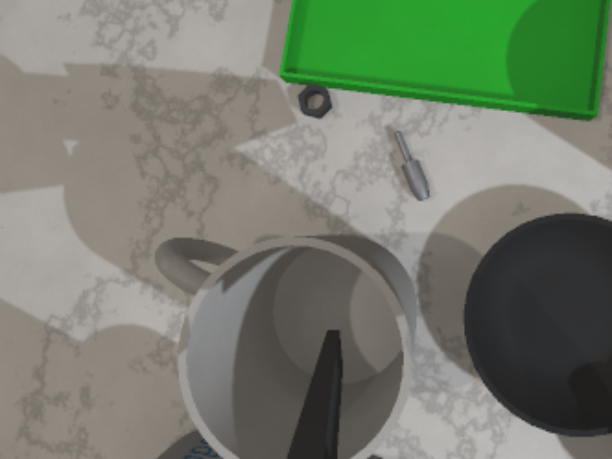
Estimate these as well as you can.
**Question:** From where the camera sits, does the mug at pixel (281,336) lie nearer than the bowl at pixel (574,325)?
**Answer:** No.

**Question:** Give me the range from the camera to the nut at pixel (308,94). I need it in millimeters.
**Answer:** Roughly 263 millimeters.

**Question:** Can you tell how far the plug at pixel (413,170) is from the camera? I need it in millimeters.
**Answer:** 244 millimeters from the camera.

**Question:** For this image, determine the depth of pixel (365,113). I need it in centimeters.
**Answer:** Pixel (365,113) sits about 26.0 centimeters away.

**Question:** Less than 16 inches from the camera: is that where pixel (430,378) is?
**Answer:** Yes.

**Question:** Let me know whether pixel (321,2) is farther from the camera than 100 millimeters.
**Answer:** Yes.

